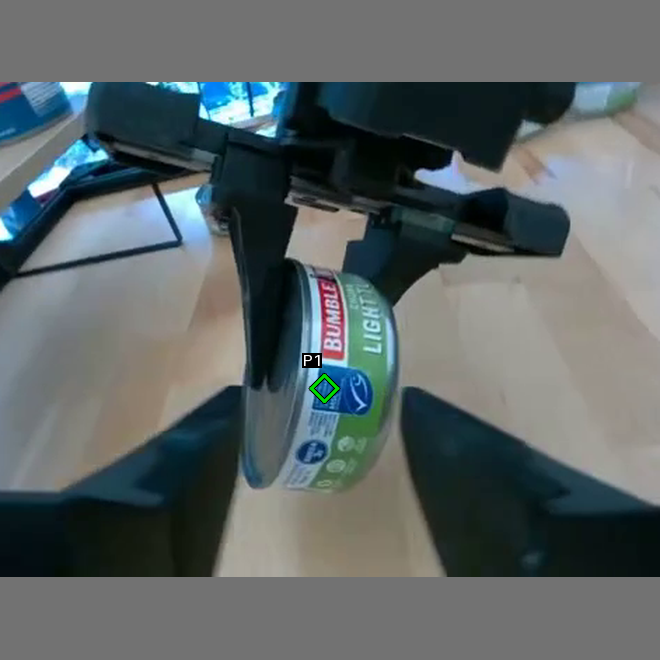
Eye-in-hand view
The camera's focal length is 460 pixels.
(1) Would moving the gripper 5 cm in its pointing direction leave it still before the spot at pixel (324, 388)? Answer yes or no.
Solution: no
